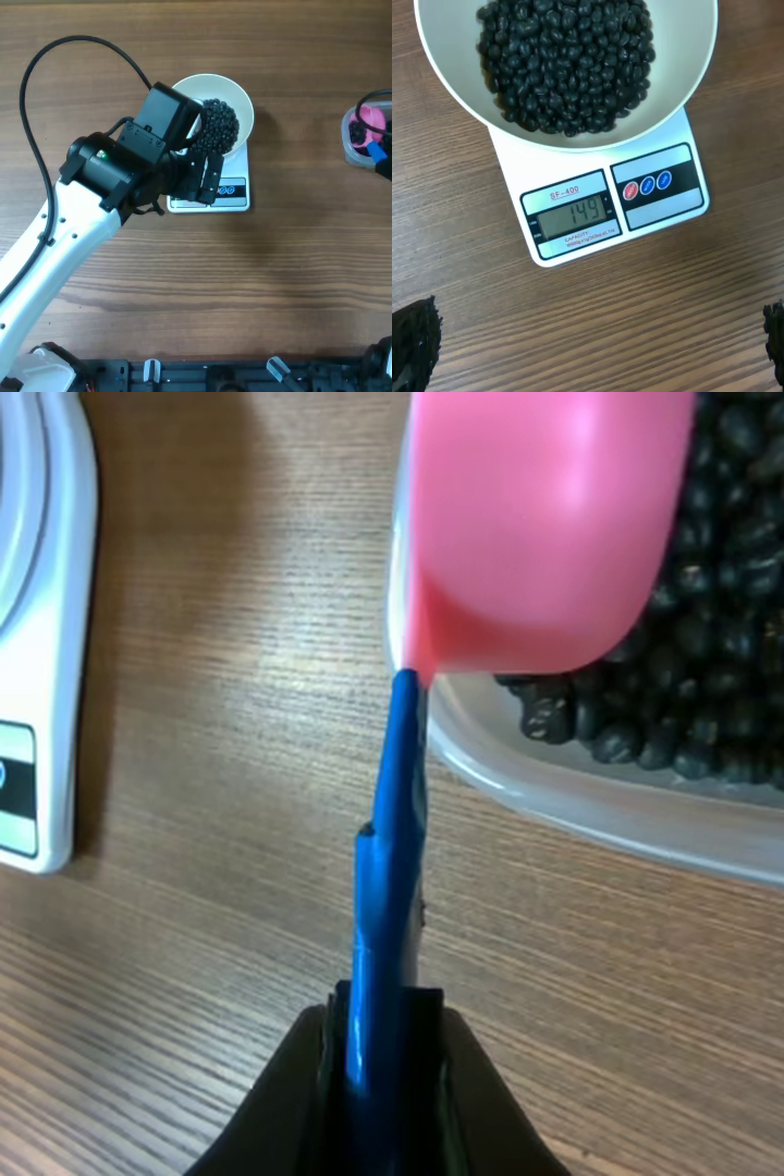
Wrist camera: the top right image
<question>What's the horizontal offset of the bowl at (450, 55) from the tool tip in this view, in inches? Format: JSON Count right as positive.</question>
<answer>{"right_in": -3.7}</answer>
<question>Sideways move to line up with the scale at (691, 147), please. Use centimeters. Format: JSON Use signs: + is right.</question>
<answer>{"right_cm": 6.5}</answer>
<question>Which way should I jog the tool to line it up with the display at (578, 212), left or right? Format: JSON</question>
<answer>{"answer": "left"}</answer>
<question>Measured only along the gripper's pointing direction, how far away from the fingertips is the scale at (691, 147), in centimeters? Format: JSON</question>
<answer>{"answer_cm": 20.7}</answer>
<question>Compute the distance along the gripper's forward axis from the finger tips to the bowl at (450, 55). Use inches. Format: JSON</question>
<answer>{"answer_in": 5.9}</answer>
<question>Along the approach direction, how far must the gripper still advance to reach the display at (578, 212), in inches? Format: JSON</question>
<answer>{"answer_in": 6.8}</answer>
